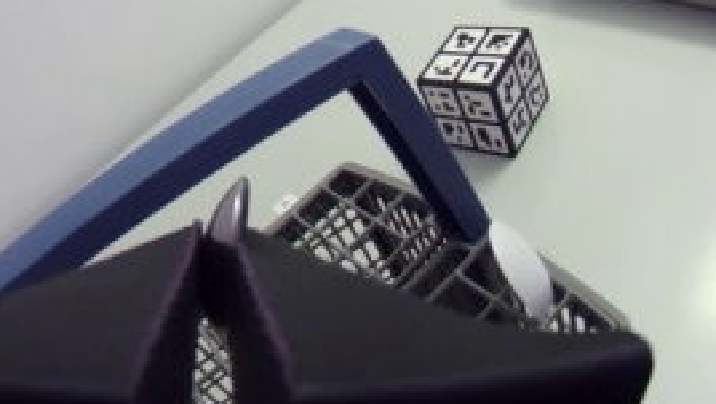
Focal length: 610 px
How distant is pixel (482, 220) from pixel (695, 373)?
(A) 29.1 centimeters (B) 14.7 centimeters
(B)
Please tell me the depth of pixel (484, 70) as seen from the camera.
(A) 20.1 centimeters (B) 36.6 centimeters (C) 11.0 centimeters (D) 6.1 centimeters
(B)
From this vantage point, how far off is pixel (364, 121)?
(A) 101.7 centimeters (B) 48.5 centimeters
(B)
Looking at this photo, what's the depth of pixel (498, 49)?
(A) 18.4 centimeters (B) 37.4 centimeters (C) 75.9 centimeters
(B)
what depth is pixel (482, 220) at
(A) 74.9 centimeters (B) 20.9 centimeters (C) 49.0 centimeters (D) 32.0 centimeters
(B)
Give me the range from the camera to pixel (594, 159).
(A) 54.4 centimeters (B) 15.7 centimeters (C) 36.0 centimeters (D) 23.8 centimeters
(C)
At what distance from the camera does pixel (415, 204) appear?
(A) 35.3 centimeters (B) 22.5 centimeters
(B)
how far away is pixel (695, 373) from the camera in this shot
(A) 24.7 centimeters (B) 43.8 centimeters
(A)
